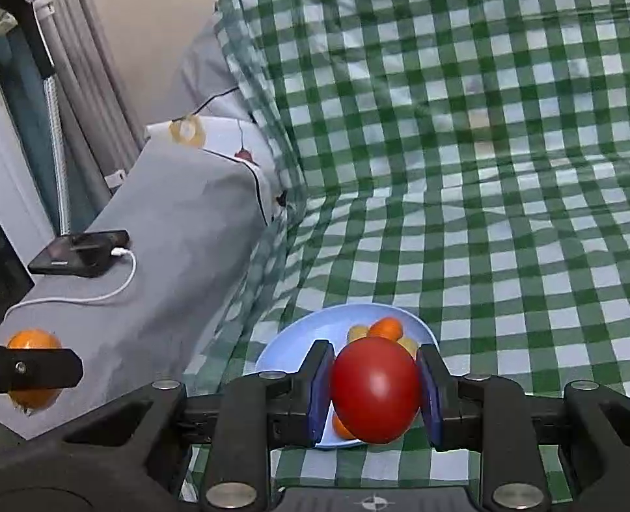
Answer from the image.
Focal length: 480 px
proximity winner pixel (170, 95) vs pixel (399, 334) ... pixel (399, 334)
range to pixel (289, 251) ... 75cm
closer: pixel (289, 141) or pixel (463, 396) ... pixel (463, 396)
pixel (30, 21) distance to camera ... 75cm
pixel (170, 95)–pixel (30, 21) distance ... 34cm
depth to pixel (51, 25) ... 80cm
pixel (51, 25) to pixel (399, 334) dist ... 88cm
